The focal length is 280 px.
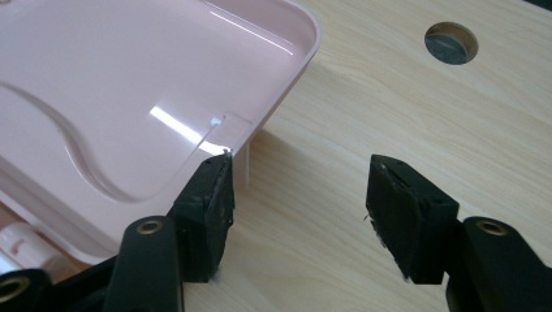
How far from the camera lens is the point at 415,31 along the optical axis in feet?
0.890

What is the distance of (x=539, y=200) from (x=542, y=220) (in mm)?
15

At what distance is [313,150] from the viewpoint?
0.777 feet

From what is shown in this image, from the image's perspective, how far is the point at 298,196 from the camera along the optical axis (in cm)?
22.5

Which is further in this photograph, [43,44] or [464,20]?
[464,20]

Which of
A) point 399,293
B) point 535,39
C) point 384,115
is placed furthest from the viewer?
point 535,39

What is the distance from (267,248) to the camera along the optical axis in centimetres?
21.4

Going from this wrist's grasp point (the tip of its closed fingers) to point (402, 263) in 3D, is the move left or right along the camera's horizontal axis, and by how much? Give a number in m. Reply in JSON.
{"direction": "right", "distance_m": 0.027}

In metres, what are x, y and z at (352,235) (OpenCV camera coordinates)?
(0.058, 0.061, 0.215)

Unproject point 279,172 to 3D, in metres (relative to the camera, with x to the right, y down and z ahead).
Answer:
(0.003, 0.014, 0.232)

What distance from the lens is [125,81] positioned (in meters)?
0.194

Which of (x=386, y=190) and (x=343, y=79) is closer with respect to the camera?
(x=386, y=190)

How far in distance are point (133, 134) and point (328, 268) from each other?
0.165m

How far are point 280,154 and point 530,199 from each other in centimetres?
20.0

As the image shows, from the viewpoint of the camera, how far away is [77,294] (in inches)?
2.37

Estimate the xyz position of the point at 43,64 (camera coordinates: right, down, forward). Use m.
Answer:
(-0.160, -0.063, 0.194)

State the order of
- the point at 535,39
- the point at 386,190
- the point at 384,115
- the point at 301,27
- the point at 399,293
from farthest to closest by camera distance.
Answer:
the point at 535,39 > the point at 384,115 > the point at 399,293 > the point at 301,27 > the point at 386,190

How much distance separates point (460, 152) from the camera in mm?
233

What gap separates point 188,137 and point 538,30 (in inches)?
13.22

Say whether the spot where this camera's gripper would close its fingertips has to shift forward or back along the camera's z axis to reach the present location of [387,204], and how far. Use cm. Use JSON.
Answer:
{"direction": "back", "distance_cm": 2.6}

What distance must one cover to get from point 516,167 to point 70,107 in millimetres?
337

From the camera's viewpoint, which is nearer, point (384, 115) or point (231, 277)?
point (231, 277)

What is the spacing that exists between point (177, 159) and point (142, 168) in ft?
0.074

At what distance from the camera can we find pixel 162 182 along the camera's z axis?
172 millimetres

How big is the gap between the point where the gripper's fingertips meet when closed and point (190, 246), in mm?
53

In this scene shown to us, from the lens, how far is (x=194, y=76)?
0.634 feet

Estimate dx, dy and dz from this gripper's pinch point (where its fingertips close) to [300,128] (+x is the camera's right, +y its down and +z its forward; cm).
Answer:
(1.2, -3.0, 13.1)
